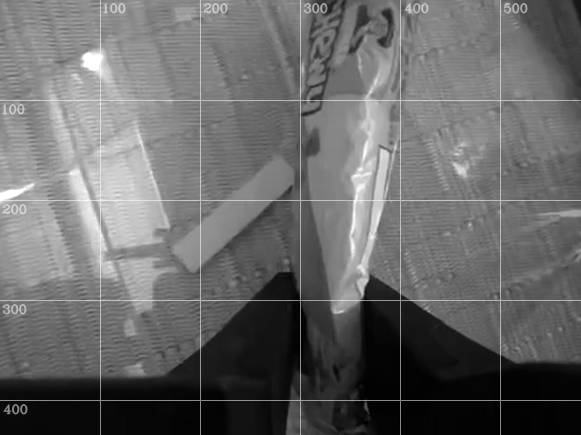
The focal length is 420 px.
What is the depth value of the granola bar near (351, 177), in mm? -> approximately 81 mm
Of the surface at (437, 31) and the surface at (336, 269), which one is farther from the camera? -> the surface at (437, 31)
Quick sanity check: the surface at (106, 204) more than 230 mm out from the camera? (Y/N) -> N
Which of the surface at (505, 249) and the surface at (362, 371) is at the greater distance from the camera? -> the surface at (505, 249)
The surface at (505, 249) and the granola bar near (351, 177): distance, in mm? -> approximately 85 mm
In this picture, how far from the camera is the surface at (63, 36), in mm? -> approximately 118 mm
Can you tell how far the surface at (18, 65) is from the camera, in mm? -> approximately 115 mm
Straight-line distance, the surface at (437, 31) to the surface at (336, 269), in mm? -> approximately 104 mm
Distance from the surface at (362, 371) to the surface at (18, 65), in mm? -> approximately 123 mm
